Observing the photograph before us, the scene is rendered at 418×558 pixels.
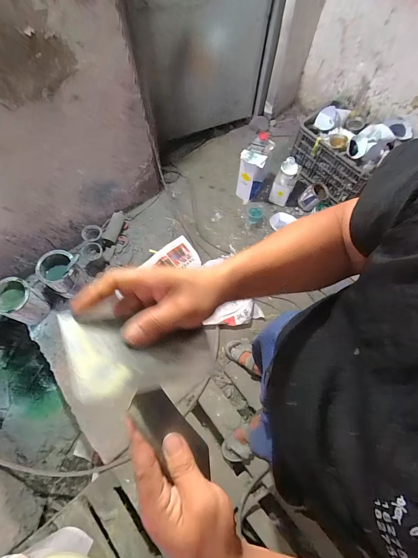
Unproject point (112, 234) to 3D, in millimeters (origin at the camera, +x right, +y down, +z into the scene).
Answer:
(-520, -241, 1542)

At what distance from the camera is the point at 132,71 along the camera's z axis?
101.6 centimetres

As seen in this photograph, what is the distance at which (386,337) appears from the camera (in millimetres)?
240

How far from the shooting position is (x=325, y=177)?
5.554 ft

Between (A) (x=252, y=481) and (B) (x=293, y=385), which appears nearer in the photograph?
(B) (x=293, y=385)

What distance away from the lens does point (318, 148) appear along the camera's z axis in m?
1.588

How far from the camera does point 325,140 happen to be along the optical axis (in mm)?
1570

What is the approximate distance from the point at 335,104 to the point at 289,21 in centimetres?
48.0

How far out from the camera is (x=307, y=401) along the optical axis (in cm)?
32.2

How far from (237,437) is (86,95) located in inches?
54.91

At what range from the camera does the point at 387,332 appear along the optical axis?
23.9 centimetres

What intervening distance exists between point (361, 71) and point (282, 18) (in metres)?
0.518

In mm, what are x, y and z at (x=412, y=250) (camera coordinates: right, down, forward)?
(163, -23, 230)

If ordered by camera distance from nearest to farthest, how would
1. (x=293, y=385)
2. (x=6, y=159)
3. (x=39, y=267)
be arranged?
1. (x=293, y=385)
2. (x=6, y=159)
3. (x=39, y=267)

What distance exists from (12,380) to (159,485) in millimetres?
1634

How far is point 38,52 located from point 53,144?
0.946 feet

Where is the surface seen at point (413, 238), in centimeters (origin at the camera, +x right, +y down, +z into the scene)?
(16.5, -3.3, 23.1)

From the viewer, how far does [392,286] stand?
0.235 metres

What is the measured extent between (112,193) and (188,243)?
18.03 inches

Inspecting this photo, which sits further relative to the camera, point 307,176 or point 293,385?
point 307,176

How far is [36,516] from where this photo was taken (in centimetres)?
122.8

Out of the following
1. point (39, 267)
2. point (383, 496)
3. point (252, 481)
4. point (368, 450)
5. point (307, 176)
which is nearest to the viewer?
point (383, 496)

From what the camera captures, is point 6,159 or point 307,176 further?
point 307,176
